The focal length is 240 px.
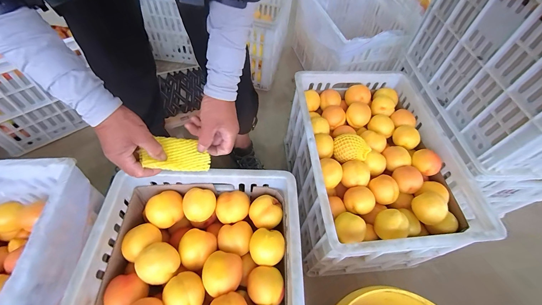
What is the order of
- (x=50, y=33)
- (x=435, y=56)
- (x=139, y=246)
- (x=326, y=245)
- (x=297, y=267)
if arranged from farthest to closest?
(x=435, y=56)
(x=326, y=245)
(x=139, y=246)
(x=297, y=267)
(x=50, y=33)

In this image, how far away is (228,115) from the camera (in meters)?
0.38

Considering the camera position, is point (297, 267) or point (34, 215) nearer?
point (297, 267)

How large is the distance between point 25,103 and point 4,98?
44 millimetres

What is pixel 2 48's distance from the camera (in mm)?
260

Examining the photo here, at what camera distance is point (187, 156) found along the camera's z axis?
408 millimetres

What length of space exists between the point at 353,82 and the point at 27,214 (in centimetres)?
88.2

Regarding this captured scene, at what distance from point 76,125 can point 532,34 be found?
1.26m

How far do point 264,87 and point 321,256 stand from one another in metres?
0.73

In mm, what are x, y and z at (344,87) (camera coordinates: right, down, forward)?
(222, -196, 732)

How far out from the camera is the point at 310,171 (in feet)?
1.94

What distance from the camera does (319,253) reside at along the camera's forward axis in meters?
0.55

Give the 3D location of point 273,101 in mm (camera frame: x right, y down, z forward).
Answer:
(10, -224, 1067)

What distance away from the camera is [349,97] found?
0.72m

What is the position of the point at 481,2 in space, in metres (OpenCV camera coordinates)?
(0.471, -0.337, 0.542)

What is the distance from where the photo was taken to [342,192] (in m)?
0.60

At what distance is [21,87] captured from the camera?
2.263ft

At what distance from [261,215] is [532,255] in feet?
2.91

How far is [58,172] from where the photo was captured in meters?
0.47

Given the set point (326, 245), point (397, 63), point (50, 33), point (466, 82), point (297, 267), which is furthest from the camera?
point (397, 63)

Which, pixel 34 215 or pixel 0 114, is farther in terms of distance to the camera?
pixel 0 114

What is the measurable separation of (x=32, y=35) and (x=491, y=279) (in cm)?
114.4

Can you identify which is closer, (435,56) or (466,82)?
(466,82)
